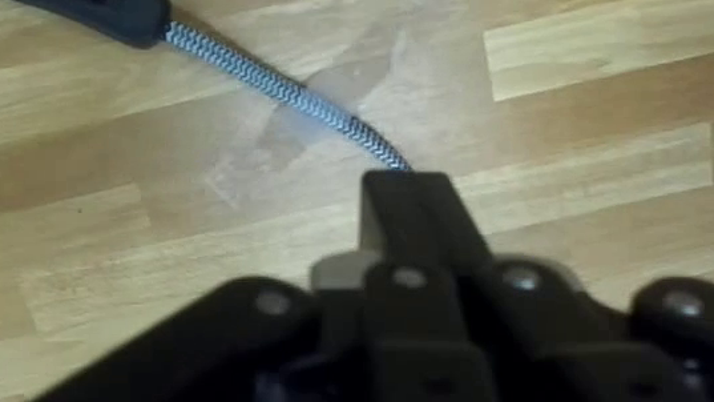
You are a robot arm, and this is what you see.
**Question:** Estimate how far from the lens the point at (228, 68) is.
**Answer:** ~0.314 m

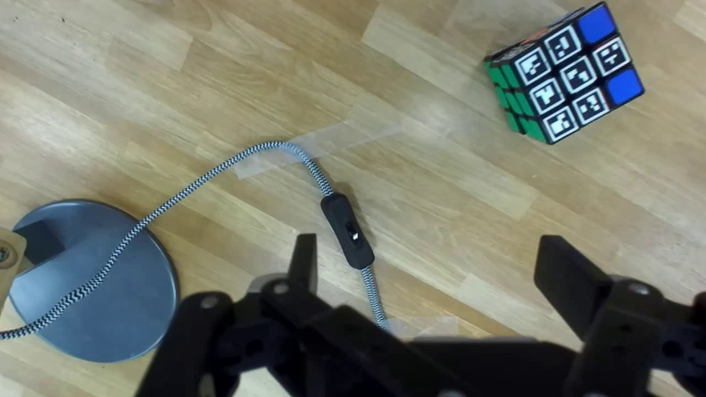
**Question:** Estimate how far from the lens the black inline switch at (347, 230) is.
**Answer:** ~0.289 m

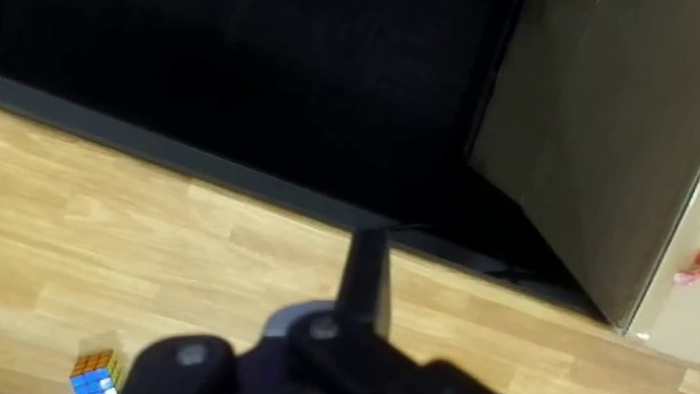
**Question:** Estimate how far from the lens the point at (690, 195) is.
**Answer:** ~0.614 m

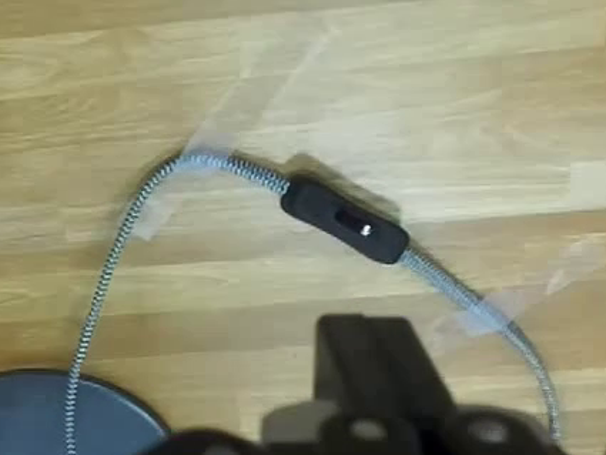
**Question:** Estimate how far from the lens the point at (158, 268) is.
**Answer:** ~0.489 m

